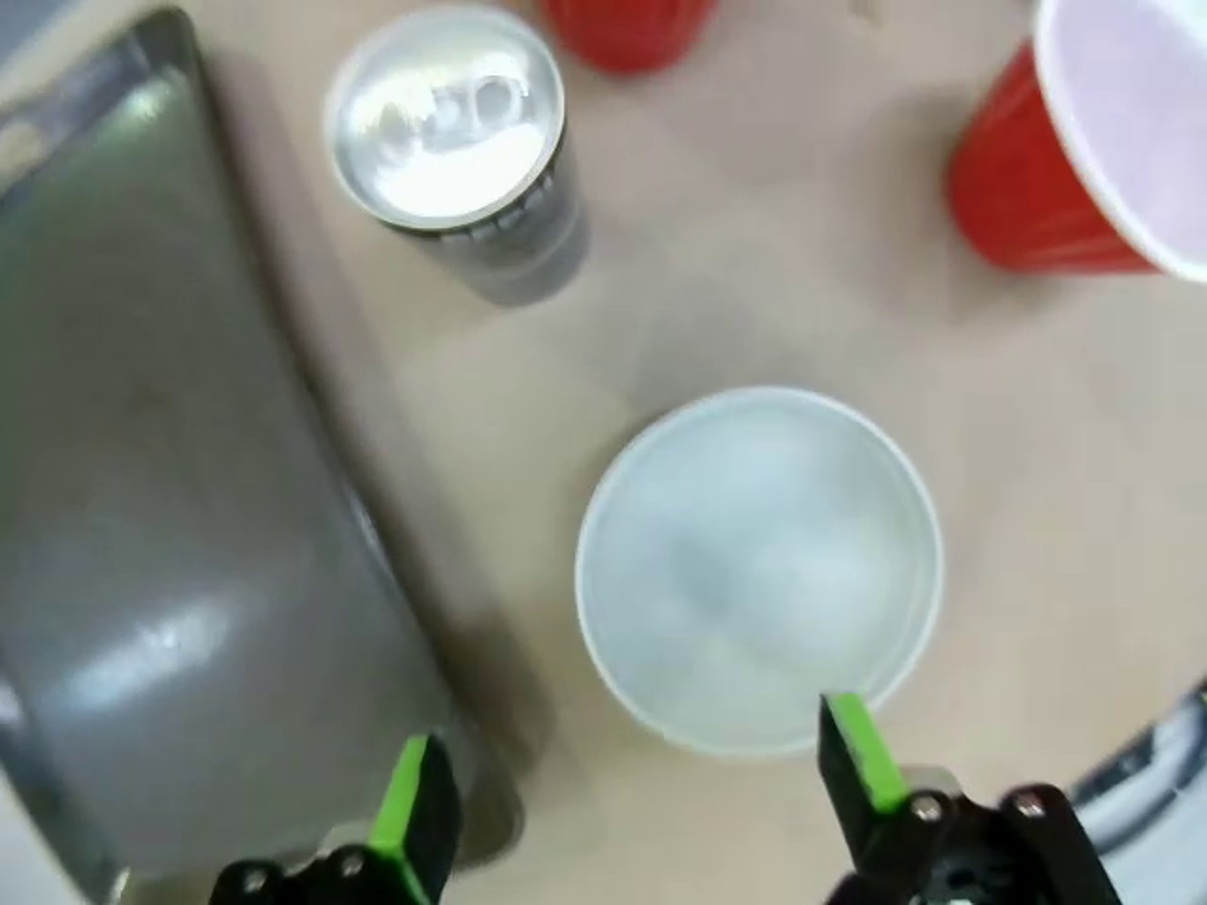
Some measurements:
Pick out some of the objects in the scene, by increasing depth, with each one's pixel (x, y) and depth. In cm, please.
1. silver soda can: [446, 125]; 12.4 cm
2. red plastic cup: [1015, 195]; 17.7 cm
3. white bowl: [751, 557]; 24.4 cm
4. gray metal tray: [212, 653]; 25.1 cm

